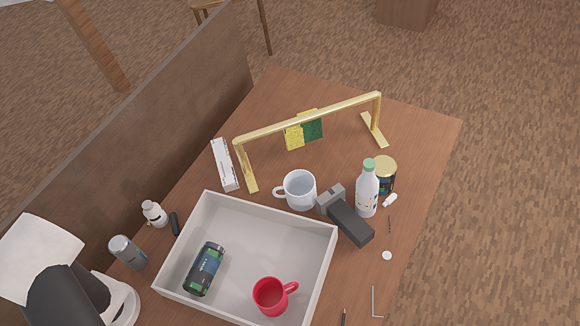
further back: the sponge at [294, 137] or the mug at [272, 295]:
The sponge
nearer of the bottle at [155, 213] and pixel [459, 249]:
The bottle at [155, 213]
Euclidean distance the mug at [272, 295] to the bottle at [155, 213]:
16.0 inches
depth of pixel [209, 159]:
50.9 inches
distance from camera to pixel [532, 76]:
88.3 inches
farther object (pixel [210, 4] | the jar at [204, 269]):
Pixel [210, 4]
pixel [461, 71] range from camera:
91.7 inches
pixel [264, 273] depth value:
41.2 inches
